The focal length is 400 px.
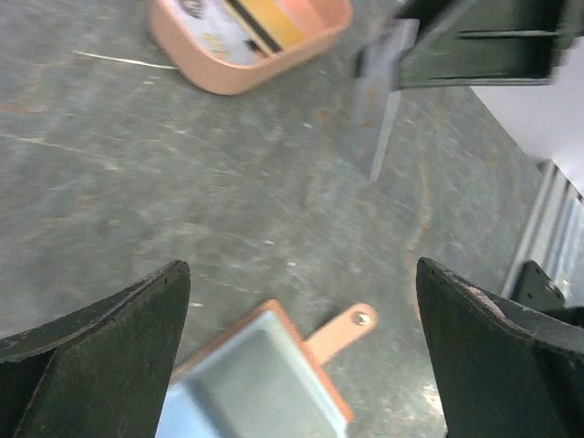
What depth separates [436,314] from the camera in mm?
121

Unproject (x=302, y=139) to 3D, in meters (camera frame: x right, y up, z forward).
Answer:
(0.010, 0.072, 0.355)

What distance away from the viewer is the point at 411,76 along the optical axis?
194mm

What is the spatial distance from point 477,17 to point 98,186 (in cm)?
24.1

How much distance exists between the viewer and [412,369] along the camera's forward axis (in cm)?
32.7

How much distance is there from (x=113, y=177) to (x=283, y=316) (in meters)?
0.149

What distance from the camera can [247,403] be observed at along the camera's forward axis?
0.781 feet

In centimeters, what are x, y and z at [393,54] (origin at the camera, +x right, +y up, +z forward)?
(5.2, 8.5, 20.1)

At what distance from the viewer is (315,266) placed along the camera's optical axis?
1.038 ft

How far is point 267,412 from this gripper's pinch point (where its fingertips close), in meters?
0.135

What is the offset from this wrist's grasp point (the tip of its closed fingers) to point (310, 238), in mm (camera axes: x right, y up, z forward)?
(12, 3, 174)

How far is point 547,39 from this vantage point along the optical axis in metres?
0.191

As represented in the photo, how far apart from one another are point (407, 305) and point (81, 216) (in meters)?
0.265

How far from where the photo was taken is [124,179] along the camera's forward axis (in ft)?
0.884

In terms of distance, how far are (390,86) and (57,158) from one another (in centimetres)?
20.8

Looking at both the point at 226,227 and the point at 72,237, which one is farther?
the point at 226,227

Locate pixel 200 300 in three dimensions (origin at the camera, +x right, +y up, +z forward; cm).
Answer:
(-6.1, -5.5, 26.5)

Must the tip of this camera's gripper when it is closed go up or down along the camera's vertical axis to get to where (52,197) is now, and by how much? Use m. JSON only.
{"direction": "up", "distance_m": 0.032}

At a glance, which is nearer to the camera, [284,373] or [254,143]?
[284,373]

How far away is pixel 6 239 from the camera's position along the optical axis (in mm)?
227

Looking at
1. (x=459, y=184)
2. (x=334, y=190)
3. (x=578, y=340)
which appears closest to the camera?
(x=578, y=340)

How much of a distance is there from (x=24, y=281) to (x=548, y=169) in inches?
24.80

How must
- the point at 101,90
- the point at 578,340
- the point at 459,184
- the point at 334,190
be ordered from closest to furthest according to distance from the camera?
the point at 578,340 < the point at 101,90 < the point at 334,190 < the point at 459,184

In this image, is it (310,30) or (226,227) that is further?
(310,30)

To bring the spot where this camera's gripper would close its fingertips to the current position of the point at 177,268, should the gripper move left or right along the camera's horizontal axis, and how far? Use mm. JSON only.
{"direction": "left", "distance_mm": 42}

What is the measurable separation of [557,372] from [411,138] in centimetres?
39.3

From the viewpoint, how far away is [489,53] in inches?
7.75
